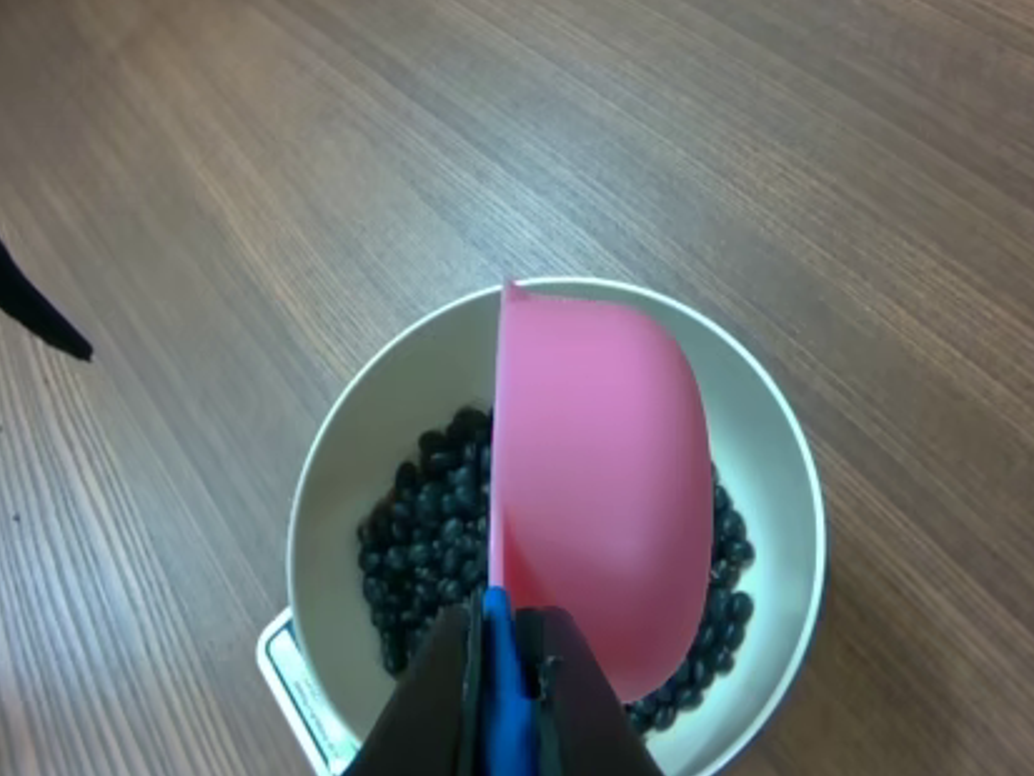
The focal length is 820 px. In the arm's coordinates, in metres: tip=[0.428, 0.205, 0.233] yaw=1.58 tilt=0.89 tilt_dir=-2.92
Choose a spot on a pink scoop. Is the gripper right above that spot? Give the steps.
Pink scoop: at (602, 441)
Where the gripper would land: (662, 699)
Offset right in the picture ≈ 0.009 m (measured parallel to the ground, though from here the point appears left of the landing spot)
Offset up in the picture ≈ 0.031 m
Picture right, in the arm's axes = (cos(yaw), sin(yaw)) = (cos(1.58), sin(1.58)) = (-0.009, 1.000)
Picture up, in the arm's axes = (-sin(yaw), cos(yaw)) = (-1.000, -0.009)
Move = offset right × picture right + offset up × picture up = 0.009 × (-0.009, 1.000) + 0.031 × (-1.000, -0.009) = (-0.031, 0.009) m
New position = tip + move = (0.428, 0.205) + (-0.031, 0.009) = (0.397, 0.214) m
Distance to move = √((-0.031)² + 0.009²) = 0.032 m
Lined up (within 0.02 m)? 0.032 ≥ 0.02, so no
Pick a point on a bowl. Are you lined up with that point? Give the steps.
Bowl: at (429, 374)
Where the gripper would land: (662, 699)
Offset right in the picture ≈ -0.076 m
Offset up in the picture ≈ 0.112 m
Picture right, in the arm's axes = (cos(yaw), sin(yaw)) = (cos(1.58), sin(1.58)) = (-0.009, 1.000)
Picture up, in the arm's axes = (-sin(yaw), cos(yaw)) = (-1.000, -0.009)
Move = offset right × picture right + offset up × picture up = -0.076 × (-0.009, 1.000) + 0.112 × (-1.000, -0.009) = (-0.111, -0.077) m
New position = tip + move = (0.428, 0.205) + (-0.111, -0.077) = (0.317, 0.128) m
Distance to move = √((-0.111)² + (-0.077)²) = 0.135 m
Lined up (within 0.02 m)? 0.135 ≥ 0.02, so no
